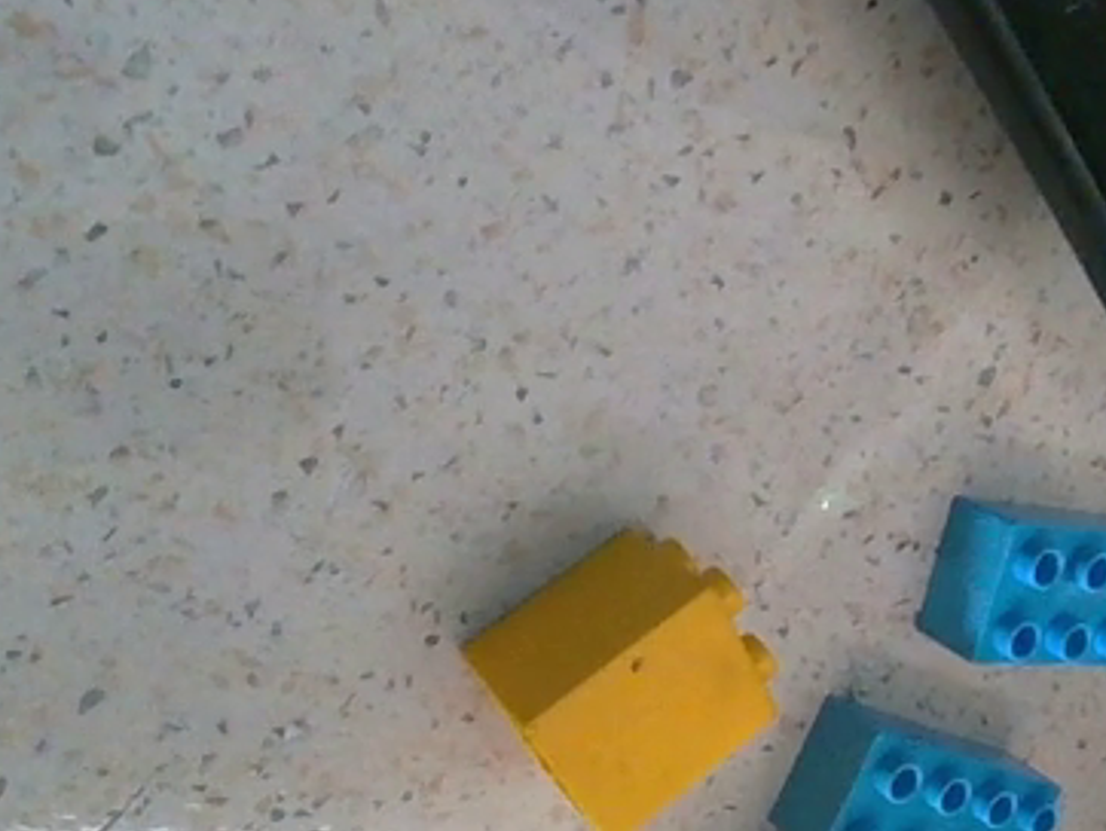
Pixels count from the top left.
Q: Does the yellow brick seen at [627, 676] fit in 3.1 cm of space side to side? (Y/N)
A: N.
